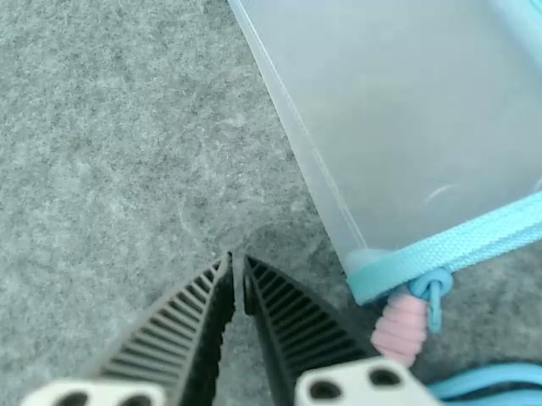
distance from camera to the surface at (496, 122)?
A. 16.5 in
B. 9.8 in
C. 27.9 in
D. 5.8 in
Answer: D
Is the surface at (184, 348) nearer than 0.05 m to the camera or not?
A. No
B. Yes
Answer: A
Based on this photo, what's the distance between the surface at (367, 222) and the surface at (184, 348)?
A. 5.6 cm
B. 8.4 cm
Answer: B
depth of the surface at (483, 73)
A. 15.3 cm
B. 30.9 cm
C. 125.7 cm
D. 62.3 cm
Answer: A
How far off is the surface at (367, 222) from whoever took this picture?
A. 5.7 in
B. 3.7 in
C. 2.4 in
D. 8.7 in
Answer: A
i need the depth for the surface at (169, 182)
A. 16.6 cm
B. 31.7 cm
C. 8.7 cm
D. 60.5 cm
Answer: A
